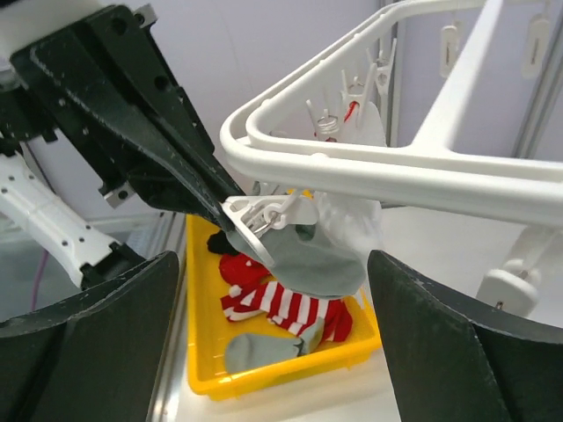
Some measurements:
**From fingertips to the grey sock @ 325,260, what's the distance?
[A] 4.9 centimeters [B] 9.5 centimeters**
A

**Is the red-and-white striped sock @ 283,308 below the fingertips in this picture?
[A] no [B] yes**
B

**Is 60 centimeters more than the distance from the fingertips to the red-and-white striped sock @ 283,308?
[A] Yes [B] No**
A

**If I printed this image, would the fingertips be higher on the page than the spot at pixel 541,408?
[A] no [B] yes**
B

